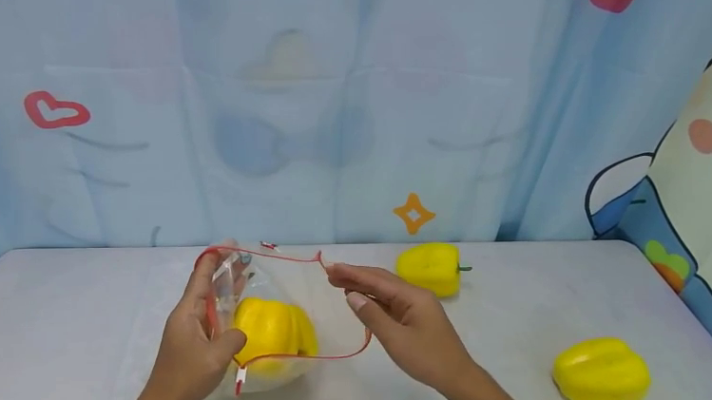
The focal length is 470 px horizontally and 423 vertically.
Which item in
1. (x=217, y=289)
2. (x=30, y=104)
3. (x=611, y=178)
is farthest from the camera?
(x=611, y=178)

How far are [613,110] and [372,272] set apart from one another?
45.0 centimetres

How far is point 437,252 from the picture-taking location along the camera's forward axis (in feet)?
2.123

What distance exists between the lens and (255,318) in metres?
0.436

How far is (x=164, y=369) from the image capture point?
36.1 cm

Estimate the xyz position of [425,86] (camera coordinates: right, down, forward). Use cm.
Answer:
(8.5, -15.4, 57.2)

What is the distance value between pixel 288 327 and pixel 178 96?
1.065 ft

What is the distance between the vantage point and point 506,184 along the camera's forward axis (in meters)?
0.699

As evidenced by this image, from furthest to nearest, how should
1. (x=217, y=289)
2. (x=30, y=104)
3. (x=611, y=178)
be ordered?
(x=611, y=178)
(x=30, y=104)
(x=217, y=289)

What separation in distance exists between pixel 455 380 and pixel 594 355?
0.248 metres

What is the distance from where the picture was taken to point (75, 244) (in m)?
0.717

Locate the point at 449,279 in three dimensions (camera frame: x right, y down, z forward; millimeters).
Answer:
(126, 120, 635)

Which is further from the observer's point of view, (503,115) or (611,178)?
(611,178)

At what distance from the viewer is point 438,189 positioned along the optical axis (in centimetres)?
69.8

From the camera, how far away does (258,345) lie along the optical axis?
41.8 cm

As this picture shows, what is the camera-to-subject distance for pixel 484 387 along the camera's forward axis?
366 millimetres

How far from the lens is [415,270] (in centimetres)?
63.5

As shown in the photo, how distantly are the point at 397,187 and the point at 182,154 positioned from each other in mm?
304

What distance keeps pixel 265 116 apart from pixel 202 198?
186mm

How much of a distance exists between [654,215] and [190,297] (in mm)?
707

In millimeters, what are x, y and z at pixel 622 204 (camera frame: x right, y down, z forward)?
(427, 9, 761)

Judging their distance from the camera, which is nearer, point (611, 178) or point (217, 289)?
point (217, 289)
